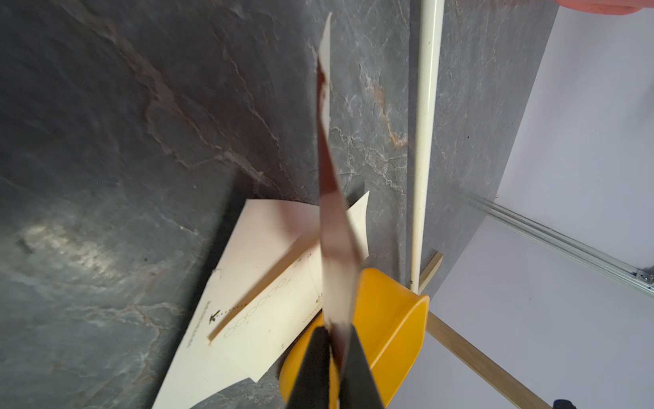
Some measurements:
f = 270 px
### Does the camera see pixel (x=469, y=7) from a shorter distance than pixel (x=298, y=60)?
no

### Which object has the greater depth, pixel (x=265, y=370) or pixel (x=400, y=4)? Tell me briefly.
Pixel (x=265, y=370) sits farther back.

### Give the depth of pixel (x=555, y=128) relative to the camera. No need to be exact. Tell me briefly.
I'd say 58cm.

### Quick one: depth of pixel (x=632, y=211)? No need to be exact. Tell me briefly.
I'd say 59cm.

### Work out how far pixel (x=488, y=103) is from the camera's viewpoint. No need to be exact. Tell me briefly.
Depth: 36cm.

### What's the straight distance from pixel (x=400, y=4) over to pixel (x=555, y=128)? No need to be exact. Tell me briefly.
My estimate is 62cm.

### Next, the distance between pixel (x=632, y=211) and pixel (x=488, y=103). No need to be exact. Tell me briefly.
I get 52cm.

